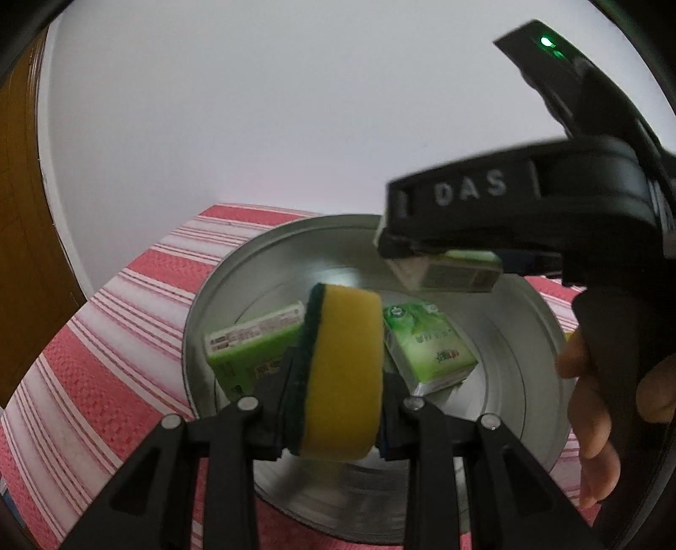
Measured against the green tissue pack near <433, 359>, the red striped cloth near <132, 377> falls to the left in the image.
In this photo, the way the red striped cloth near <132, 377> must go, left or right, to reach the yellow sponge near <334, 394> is right.
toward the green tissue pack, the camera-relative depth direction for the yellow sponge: farther
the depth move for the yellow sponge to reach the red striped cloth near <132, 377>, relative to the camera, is farther
